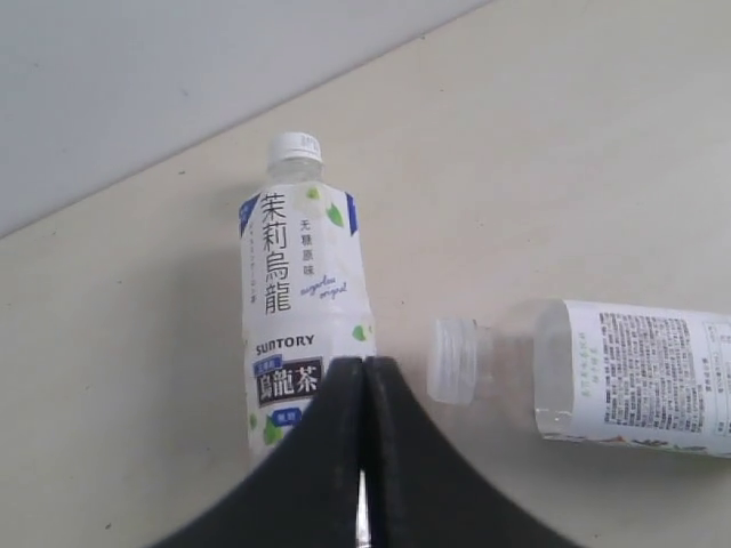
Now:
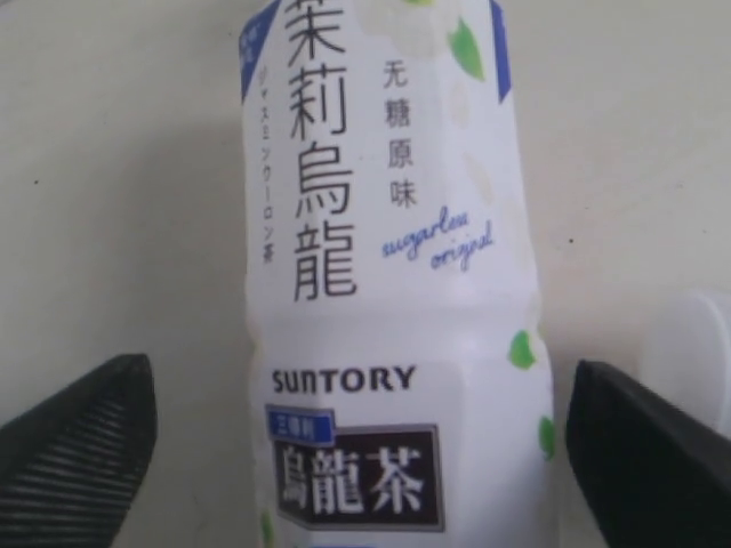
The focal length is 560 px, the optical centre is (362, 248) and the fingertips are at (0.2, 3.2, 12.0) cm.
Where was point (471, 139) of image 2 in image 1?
[337, 250]
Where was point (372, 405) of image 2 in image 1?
[297, 351]
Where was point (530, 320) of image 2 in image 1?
[364, 322]
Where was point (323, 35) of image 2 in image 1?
[276, 211]
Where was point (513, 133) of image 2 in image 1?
[358, 248]
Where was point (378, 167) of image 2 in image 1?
[298, 260]
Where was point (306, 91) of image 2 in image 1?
[269, 232]
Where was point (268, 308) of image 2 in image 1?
[253, 321]
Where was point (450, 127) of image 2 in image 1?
[328, 245]
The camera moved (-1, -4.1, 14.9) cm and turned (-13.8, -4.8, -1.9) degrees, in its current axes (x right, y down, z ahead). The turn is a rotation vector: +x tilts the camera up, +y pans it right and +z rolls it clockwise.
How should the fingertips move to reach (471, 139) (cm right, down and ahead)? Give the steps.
Match in image 1: (337, 250)
Lens distortion: small
Corrected for the turn = (337, 250) rotated by (13.8, 4.8, 1.9) degrees = (386, 112)
Shift in x = 386 - 471 = -85 px
Pixels from centre = 386 - 362 = 24 px
Depth = (focal length * move right - pixels from centre * move ahead) / shift = (560 * (-1) - 24 * 14.9) / (-85) = (-560 - 357.6) / (-85) = -917.6 / (-85) = 10.8 cm
Right of the camera = (x - centre x) * depth / focal length = (471 - 362) * 10.8 / 560 = 2.1 cm
Down from the camera = (y - centre y) * depth / focal length = (139 - 248) * 10.8 / 560 = -2.1 cm
Offset = (right, down, depth) - fingertips = (2.1, -2.1, 10.8) - (0.2, 3.2, 12.0) = (1.9, -5.3, -1.2) cm
Would the fingertips close on that exact spot? no
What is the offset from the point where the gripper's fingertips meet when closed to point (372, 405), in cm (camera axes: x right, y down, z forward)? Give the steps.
Match in image 1: (297, 351)
Lens distortion: small
Corrected for the turn = (297, 351) rotated by (13.8, 4.8, 1.9) degrees = (344, 213)
Shift in y = 213 - 405 = -192 px
Pixels from centre = 213 - 248 = -35 px
Depth = (focal length * move down - pixels from centre * move ahead) / shift = (560 * (-4.1) - (-35) * 14.9) / (-192) = (-2296 - (-521.5)) / (-192) = -1774.5 / (-192) = 9.2 cm
Right of the camera = (x - centre x) * depth / focal length = (372 - 362) * 9.2 / 560 = 0.2 cm
Down from the camera = (y - centre y) * depth / focal length = (405 - 248) * 9.2 / 560 = 2.6 cm
Offset = (right, down, depth) - fingertips = (0.2, 2.6, 9.2) - (0.2, 3.2, 12.0) = (0.0, -0.6, -2.8) cm
Would the fingertips close on that exact spot? maybe
